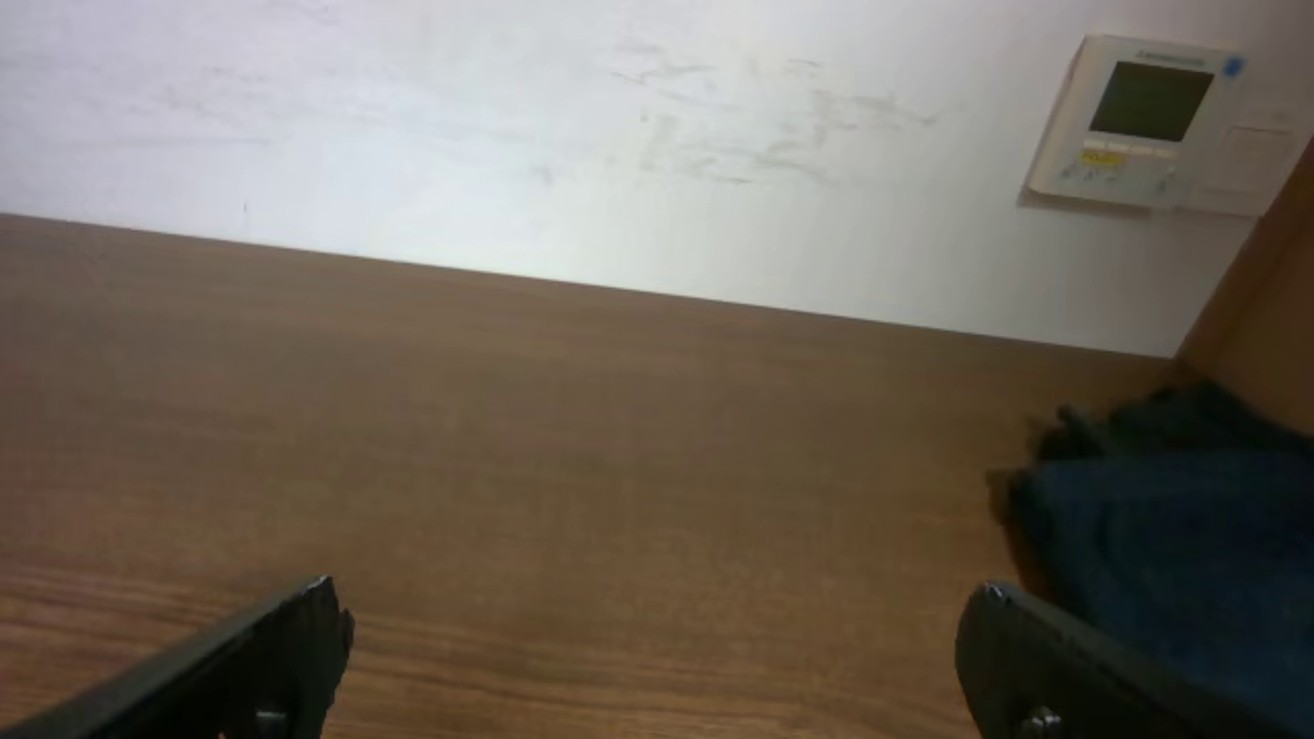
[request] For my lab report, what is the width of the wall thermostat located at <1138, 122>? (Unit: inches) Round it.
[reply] 5 in
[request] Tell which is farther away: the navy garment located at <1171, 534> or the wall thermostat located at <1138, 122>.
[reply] the wall thermostat
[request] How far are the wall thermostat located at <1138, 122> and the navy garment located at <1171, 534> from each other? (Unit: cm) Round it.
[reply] 35 cm
